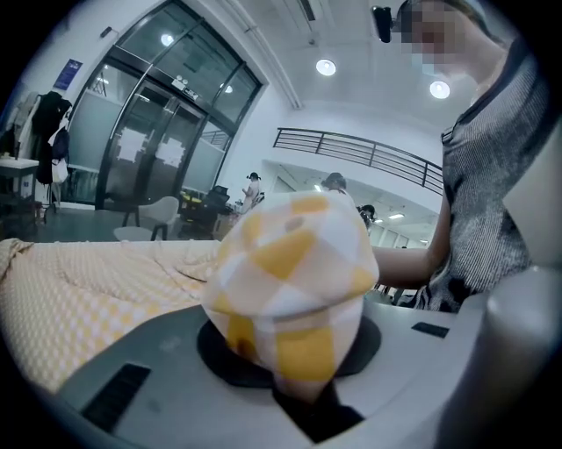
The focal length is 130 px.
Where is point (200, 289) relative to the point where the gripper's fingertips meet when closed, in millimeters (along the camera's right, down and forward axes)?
(-266, 151, 235)

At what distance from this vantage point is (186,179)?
8.527 feet

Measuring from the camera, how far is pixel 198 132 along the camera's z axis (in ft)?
7.627

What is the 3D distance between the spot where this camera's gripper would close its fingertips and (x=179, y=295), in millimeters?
371

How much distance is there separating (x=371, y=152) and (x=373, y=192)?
42.98 inches

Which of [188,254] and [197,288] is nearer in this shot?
[197,288]

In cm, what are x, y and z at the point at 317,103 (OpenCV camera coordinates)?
(111.8, -411.0, 350.0)

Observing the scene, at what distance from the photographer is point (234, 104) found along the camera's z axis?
2.723 metres

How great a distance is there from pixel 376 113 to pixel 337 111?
1.184 meters

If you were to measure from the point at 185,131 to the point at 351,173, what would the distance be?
13.119ft

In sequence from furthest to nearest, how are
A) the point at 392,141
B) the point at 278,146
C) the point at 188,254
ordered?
the point at 278,146 → the point at 392,141 → the point at 188,254

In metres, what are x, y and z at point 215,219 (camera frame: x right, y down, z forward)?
(-1.373, -0.084, 2.474)

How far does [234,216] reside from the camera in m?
3.079

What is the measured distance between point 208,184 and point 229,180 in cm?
57.5

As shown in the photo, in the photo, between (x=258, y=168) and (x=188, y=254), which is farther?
(x=258, y=168)

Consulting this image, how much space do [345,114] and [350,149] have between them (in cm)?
132.1

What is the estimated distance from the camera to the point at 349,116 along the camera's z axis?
10.176 ft

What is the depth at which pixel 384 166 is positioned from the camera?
2768 mm

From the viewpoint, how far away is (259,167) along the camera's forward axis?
13.320ft

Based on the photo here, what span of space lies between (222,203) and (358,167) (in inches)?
131.41

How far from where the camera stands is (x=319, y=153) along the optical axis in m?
3.432

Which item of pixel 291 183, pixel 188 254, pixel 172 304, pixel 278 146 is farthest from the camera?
pixel 291 183

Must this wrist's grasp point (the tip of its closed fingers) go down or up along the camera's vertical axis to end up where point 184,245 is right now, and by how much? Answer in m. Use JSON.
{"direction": "down", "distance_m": 0.046}

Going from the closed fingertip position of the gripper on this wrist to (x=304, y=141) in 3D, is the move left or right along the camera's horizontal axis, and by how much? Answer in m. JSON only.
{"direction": "right", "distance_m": 0.598}

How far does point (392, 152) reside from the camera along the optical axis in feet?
8.736

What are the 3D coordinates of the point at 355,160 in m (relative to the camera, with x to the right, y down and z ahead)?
(1.869, -1.694, 3.070)
